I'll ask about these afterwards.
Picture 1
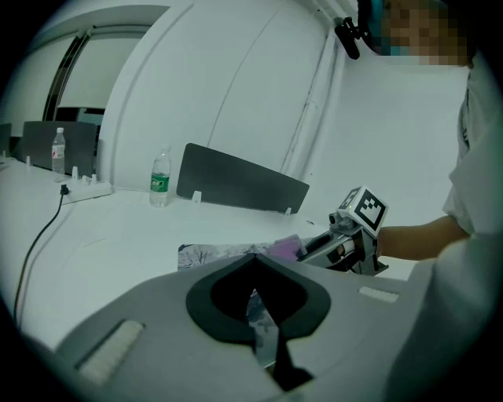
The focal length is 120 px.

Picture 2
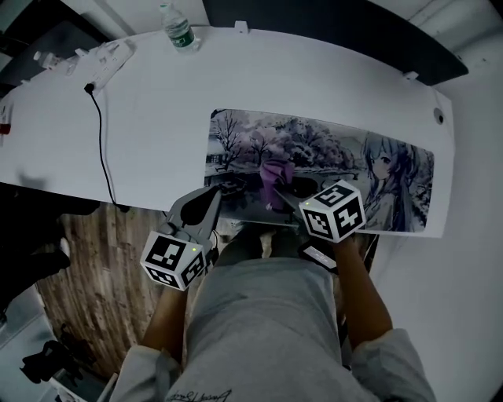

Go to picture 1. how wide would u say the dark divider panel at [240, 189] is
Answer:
9.5 in
